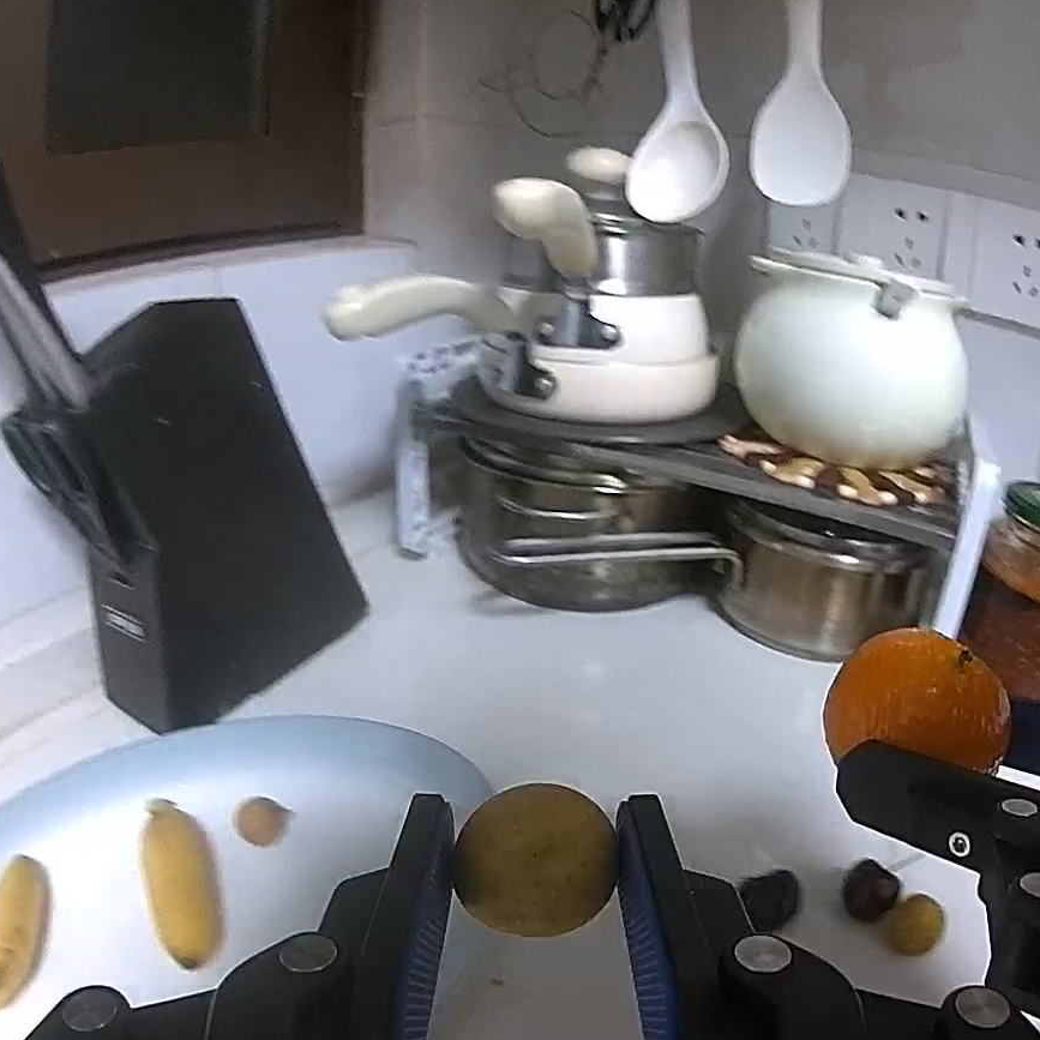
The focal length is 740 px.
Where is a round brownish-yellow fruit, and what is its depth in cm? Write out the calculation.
Position in the image: (539, 845)
Edges: (535, 783), (535, 936)
Apparent size = 936 - 783 = 153 px
Real size ≈ 2.5 cm
Distance from the camera = focal length × real size / apparent size = 740 × 2.5 / 153 = 12.1 cm
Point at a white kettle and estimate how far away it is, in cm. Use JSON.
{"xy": [852, 364], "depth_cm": 38.6}
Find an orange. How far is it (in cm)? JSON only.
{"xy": [912, 687], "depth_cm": 14.7}
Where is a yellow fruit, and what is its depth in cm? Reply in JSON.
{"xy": [18, 911], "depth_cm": 24.6}
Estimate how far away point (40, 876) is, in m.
0.276
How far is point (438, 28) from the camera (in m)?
0.445
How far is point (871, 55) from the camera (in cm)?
39.1
